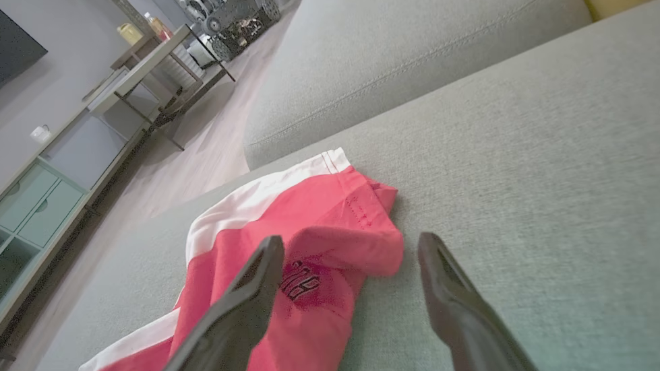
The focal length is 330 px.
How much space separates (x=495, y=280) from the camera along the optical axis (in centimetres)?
14.8

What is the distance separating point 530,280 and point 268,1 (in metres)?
3.522

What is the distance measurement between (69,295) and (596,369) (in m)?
2.125

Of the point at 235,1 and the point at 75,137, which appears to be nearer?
the point at 75,137

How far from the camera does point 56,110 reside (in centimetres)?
239.6

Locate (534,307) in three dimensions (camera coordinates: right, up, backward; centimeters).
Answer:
(8.7, -5.1, -13.1)

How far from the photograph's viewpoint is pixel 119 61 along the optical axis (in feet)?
8.868

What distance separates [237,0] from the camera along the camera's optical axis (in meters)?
3.136

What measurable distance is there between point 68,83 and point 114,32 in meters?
0.760

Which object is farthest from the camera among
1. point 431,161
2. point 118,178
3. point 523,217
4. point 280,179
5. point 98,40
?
point 98,40

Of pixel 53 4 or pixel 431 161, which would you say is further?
pixel 53 4

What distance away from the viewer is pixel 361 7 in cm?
60.7

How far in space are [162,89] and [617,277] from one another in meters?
3.314

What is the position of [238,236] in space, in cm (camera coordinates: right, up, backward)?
(-6.6, -3.8, -24.3)

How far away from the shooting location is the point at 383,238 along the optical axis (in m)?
0.166

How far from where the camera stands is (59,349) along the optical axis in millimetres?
403

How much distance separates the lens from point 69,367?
0.349 metres

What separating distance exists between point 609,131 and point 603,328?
0.354 ft

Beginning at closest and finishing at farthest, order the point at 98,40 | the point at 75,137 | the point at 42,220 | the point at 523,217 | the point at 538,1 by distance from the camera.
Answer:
1. the point at 523,217
2. the point at 538,1
3. the point at 42,220
4. the point at 75,137
5. the point at 98,40

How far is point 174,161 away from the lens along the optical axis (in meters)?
2.076

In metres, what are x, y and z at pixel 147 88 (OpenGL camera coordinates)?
(-1.458, 0.773, -2.798)

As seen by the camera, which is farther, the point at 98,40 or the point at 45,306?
the point at 98,40

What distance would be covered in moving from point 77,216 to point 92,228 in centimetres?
14.9
